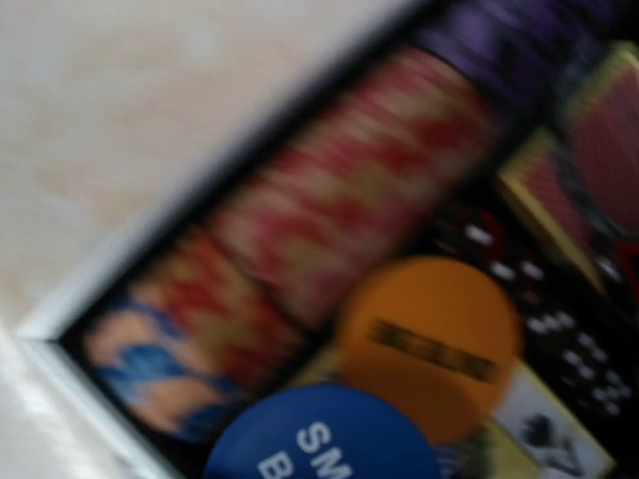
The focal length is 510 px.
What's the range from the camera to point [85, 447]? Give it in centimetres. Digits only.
14.1
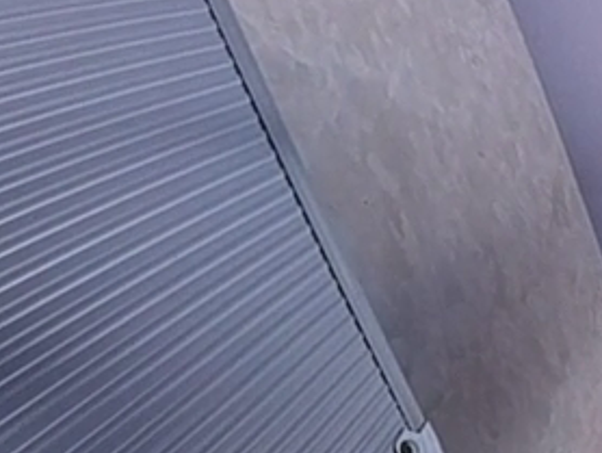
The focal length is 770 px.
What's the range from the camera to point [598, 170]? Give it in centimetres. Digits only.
66.2
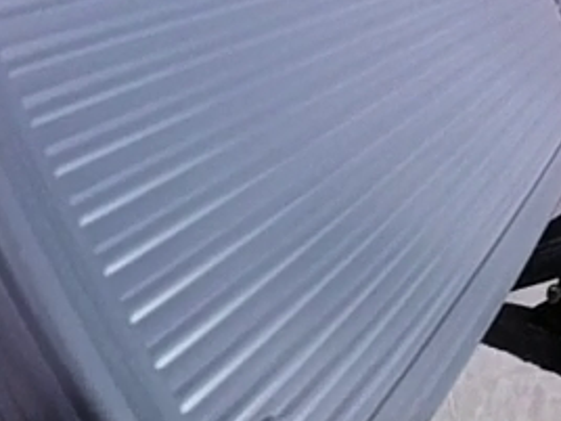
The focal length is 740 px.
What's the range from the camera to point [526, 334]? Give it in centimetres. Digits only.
18.8
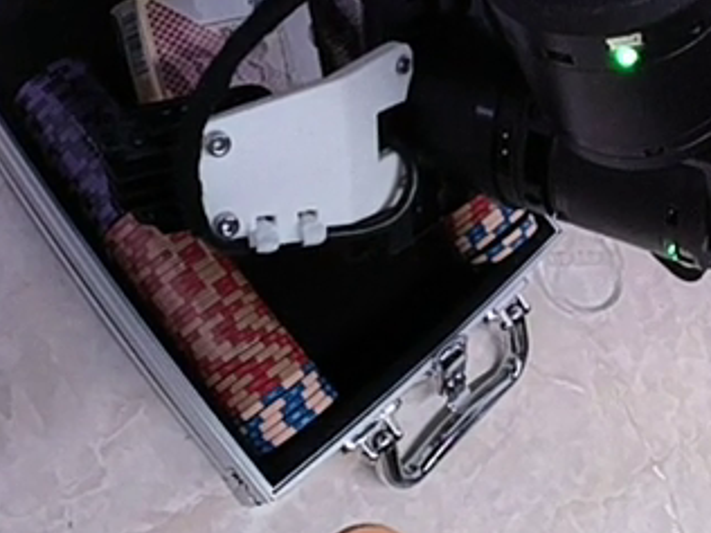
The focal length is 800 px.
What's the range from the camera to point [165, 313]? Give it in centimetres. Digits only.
29.1
